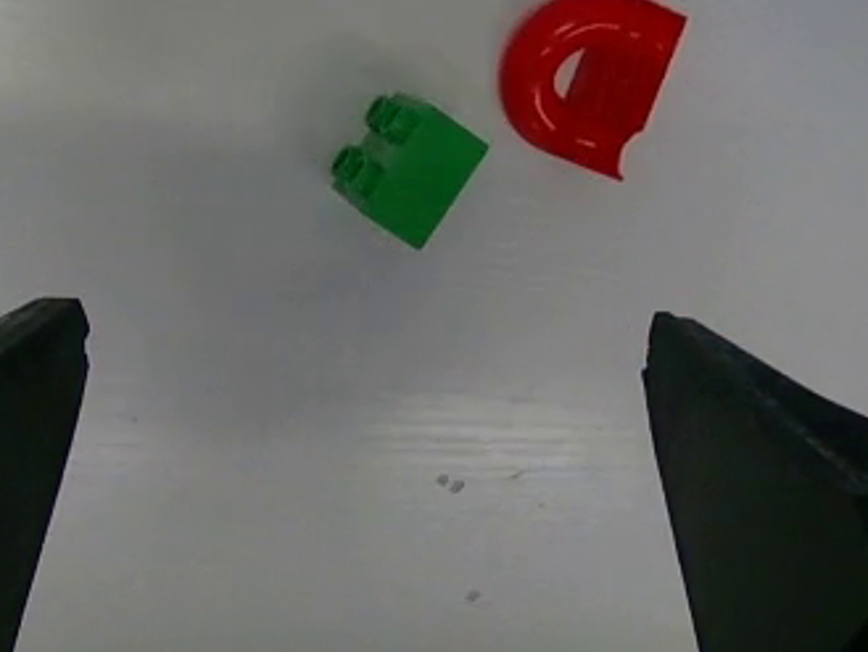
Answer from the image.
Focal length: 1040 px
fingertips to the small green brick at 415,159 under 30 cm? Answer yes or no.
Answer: Yes.
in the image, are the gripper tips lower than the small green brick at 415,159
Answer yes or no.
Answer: Yes.
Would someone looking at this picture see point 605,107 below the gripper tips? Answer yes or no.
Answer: No.
